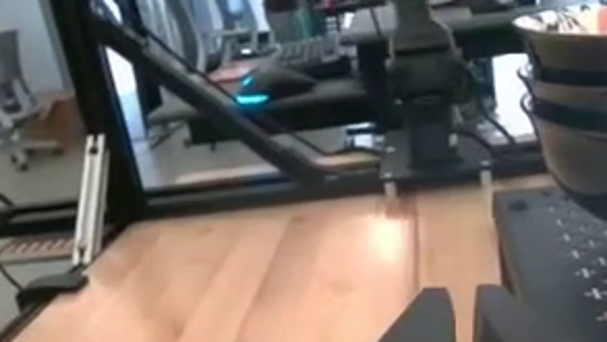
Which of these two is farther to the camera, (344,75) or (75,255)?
(344,75)

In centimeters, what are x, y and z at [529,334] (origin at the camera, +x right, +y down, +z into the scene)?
(2.9, 2.1, 8.2)

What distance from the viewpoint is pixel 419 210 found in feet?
2.26

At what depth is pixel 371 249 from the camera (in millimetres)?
619

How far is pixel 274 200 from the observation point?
0.79m

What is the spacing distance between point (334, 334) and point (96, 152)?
0.41 metres

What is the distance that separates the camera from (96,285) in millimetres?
661

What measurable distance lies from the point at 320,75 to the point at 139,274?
572mm

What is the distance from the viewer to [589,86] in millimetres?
206

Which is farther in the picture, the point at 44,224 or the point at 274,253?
the point at 44,224

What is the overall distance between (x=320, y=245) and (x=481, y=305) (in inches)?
21.85

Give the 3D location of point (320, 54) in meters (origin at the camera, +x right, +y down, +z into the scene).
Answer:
(0.035, -0.208, 1.232)

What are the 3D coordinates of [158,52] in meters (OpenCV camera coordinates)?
(-0.157, -0.131, 0.789)

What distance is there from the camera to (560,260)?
0.792 feet

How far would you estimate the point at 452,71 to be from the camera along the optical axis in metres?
0.71

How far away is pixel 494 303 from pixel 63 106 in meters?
5.39

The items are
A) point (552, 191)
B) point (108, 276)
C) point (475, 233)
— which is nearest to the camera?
point (552, 191)

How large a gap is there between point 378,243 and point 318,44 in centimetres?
78.6

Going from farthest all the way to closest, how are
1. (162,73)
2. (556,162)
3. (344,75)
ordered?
(344,75), (162,73), (556,162)

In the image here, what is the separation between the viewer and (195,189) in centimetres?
85.0

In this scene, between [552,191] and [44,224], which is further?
[44,224]

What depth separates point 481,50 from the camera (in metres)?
0.93

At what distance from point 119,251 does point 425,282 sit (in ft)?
1.16
